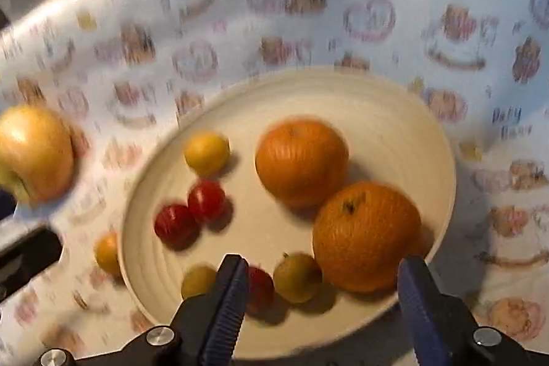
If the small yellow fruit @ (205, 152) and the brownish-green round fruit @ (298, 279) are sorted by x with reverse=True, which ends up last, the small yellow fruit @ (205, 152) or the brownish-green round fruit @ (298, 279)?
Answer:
the small yellow fruit
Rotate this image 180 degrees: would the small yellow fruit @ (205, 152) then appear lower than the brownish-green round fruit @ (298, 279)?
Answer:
yes
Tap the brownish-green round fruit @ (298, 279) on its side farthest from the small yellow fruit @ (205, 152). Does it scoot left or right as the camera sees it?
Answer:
left
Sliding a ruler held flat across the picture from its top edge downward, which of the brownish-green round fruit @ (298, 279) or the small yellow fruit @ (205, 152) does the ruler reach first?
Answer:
the small yellow fruit
